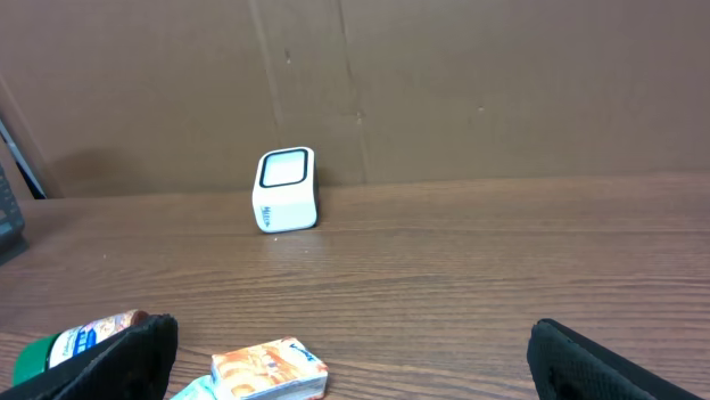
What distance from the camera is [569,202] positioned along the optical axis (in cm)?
49.3

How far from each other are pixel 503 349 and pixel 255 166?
535mm

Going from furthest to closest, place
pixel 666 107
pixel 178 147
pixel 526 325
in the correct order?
pixel 178 147
pixel 666 107
pixel 526 325

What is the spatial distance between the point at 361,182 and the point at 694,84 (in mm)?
481

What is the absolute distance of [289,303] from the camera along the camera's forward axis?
1.285ft

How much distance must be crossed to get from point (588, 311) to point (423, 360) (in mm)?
153

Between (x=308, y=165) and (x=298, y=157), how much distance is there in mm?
28

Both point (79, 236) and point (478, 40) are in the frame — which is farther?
point (79, 236)

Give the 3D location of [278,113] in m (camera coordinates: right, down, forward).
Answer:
(-0.133, -0.149, 0.636)

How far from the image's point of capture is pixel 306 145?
0.65m

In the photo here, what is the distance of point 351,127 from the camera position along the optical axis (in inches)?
24.18

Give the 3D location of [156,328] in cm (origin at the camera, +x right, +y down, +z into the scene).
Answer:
(-4.7, 3.1, 8.7)

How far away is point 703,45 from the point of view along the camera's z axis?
456 millimetres

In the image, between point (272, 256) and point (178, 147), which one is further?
point (178, 147)

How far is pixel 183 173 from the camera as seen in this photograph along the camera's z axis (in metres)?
0.75

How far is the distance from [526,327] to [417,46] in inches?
15.85

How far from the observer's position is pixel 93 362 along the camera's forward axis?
6.7cm

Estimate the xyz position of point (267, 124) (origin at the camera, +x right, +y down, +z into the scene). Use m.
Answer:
(-0.154, -0.133, 0.651)

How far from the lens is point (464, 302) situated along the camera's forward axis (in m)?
0.35

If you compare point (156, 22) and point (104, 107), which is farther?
point (104, 107)

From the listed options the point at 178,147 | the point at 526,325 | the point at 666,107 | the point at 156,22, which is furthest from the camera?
the point at 178,147

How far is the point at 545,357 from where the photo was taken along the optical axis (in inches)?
3.42

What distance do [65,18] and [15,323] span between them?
1.770 feet
